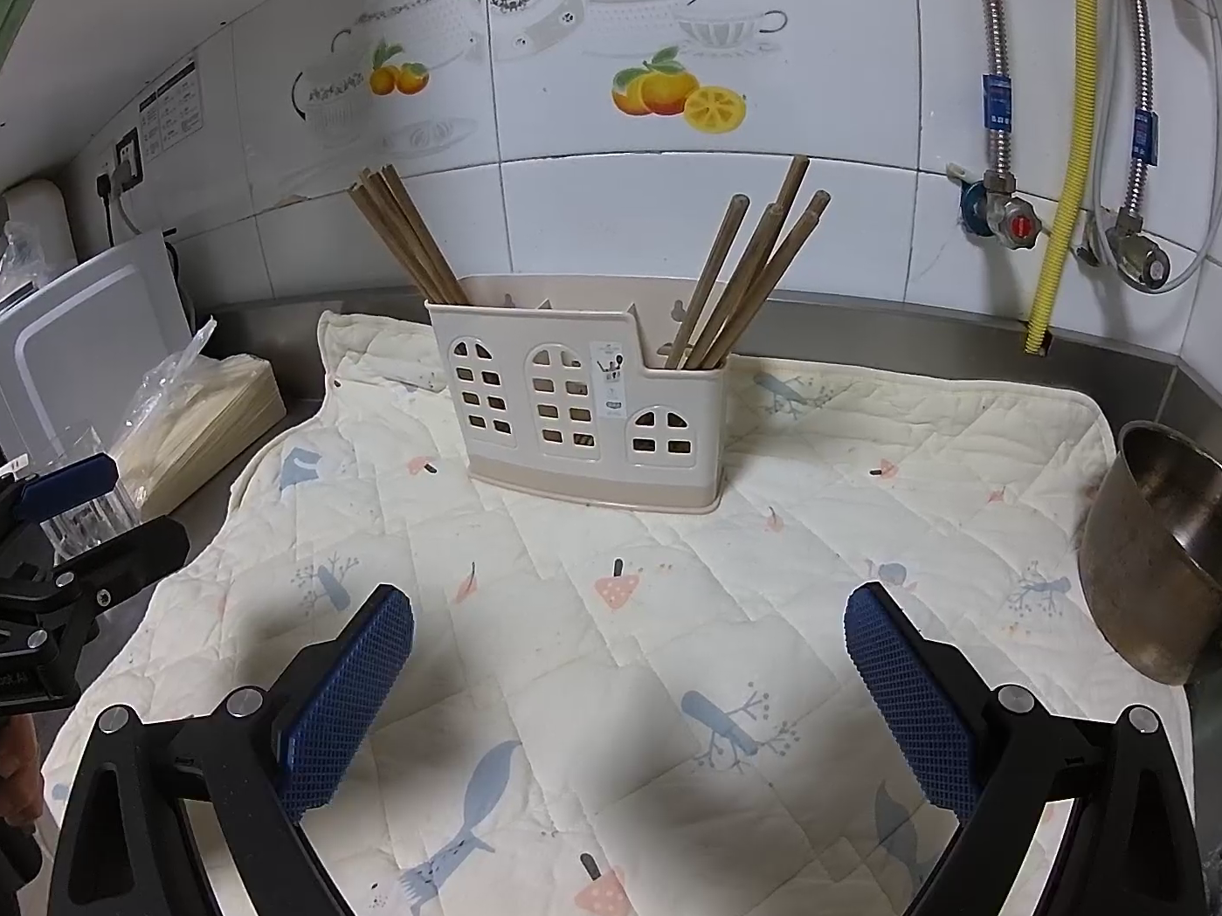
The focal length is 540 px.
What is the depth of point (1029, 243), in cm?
26.2
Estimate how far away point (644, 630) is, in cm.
28.1
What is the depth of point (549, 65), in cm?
34.0
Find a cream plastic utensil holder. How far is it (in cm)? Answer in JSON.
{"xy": [565, 406], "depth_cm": 33.3}
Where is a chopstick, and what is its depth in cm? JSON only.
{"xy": [711, 268], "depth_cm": 23.9}
